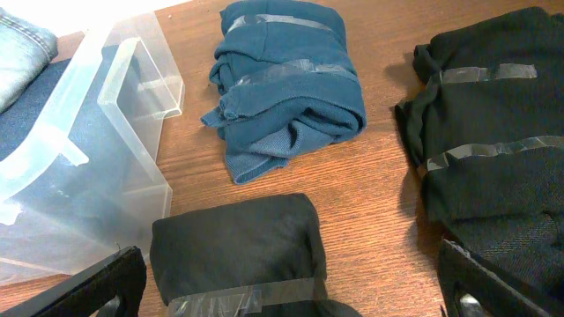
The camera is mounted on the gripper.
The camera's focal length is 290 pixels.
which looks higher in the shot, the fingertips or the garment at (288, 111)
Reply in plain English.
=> In the shot, the garment at (288, 111) appears higher than the fingertips.
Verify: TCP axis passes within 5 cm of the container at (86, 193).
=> No
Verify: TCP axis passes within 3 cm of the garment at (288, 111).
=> Yes
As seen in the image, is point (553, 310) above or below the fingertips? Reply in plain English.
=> In the image, point (553, 310) is below the fingertips.
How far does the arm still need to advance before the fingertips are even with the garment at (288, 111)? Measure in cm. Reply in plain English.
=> The approach depth from the fingertips to the garment at (288, 111) is about 14.6 cm.
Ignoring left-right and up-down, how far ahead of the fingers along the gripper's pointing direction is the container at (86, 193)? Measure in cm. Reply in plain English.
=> The fingertips would draw even with the container at (86, 193) after a forward move of 6.8 cm.
